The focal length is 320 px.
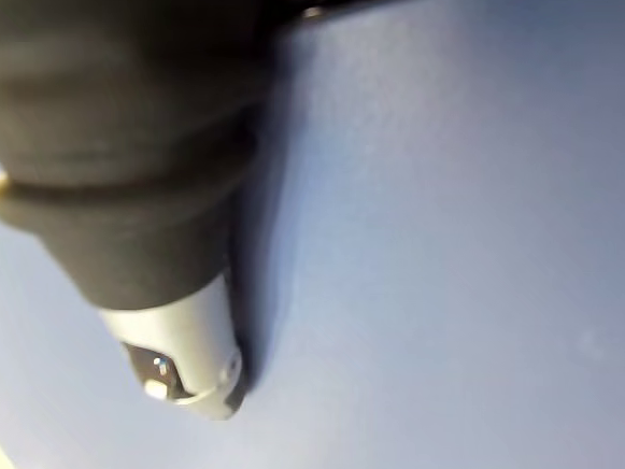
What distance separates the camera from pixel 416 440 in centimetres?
14.3

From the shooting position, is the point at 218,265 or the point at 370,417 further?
the point at 370,417

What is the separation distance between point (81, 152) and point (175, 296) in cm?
3.4

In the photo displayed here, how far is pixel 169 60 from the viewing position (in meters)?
0.049

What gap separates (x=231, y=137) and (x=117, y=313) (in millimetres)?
48

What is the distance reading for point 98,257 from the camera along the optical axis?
63 mm

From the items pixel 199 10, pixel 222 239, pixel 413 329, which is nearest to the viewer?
pixel 199 10

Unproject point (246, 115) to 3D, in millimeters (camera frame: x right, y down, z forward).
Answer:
(-19, -33, 91)

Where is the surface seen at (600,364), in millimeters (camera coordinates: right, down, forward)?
(100, 45, 114)

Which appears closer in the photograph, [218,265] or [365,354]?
[218,265]

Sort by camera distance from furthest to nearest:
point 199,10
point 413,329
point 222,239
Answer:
point 413,329 → point 222,239 → point 199,10

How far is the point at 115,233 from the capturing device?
0.060 metres

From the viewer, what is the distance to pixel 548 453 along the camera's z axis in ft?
0.428

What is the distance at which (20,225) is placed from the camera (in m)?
0.060

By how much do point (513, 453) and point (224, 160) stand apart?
0.528ft

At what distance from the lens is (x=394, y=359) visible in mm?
132

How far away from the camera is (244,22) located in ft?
0.178

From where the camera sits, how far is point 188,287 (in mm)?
71

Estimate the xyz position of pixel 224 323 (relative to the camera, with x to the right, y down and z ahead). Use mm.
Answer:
(-23, 23, 83)

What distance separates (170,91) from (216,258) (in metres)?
0.035

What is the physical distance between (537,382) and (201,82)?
0.478 ft

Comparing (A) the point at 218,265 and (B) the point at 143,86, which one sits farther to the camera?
(A) the point at 218,265

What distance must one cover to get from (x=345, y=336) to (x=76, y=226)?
0.103m
